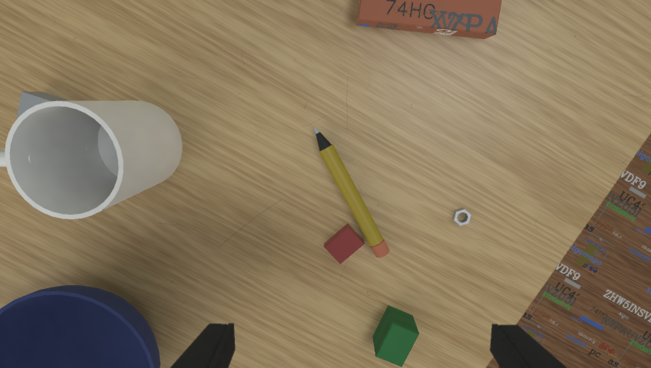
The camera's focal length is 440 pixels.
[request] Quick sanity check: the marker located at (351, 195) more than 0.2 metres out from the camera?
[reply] yes
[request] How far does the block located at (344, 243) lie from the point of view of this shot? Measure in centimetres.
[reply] It's about 37.2 centimetres away.
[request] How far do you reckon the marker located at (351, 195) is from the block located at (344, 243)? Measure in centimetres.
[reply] roughly 4.2 centimetres
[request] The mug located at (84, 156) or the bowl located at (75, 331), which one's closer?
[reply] That would be the mug.
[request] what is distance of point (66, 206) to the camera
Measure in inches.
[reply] It's about 11.3 inches away.
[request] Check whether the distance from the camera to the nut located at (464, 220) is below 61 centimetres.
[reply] yes
